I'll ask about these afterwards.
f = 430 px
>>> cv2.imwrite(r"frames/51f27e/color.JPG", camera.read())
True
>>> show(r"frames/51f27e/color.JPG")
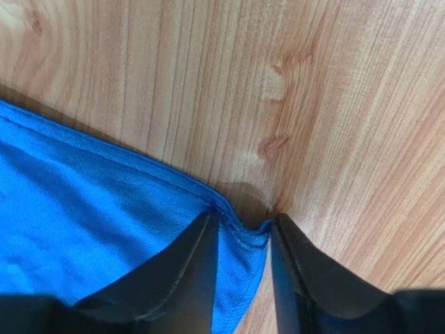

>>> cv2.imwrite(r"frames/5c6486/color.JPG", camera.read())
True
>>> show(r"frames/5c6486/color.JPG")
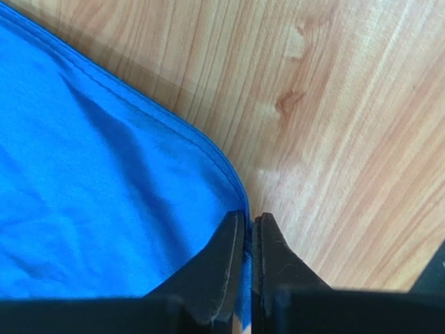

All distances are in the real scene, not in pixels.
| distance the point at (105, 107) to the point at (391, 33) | 10.4 cm |
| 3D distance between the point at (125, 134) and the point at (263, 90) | 5.4 cm |
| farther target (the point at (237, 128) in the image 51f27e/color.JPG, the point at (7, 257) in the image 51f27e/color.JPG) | the point at (7, 257) in the image 51f27e/color.JPG |
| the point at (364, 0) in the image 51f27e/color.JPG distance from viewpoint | 10.9 cm |
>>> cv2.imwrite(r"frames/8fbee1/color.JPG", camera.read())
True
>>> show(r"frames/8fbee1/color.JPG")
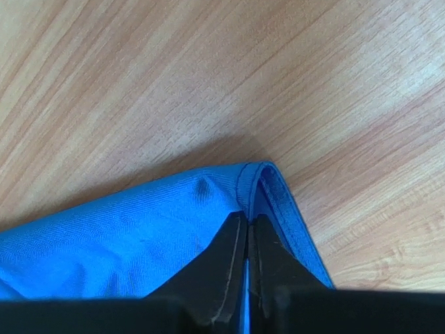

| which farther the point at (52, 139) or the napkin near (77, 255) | the napkin near (77, 255) |
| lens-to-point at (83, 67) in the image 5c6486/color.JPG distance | 15.4 cm |
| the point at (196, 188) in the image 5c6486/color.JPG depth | 17.0 cm |
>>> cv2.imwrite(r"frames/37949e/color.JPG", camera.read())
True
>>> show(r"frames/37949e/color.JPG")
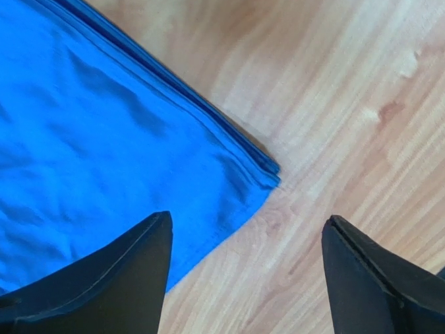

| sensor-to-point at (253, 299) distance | 25.4 cm |
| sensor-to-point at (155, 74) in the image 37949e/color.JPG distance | 18.4 cm |
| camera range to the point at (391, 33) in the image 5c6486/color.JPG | 14.0 cm |
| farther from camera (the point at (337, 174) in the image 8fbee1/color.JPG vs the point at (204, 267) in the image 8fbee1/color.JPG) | the point at (337, 174) in the image 8fbee1/color.JPG |
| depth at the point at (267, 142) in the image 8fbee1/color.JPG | 14.6 cm |
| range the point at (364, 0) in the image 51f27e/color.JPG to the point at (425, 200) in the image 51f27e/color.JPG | 7.0 cm |
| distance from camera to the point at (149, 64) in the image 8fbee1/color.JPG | 14.1 cm |
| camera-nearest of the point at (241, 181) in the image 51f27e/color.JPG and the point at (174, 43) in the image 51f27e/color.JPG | the point at (174, 43) in the image 51f27e/color.JPG |
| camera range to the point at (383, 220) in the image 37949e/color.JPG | 21.4 cm |
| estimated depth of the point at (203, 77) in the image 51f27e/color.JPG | 12.5 cm |
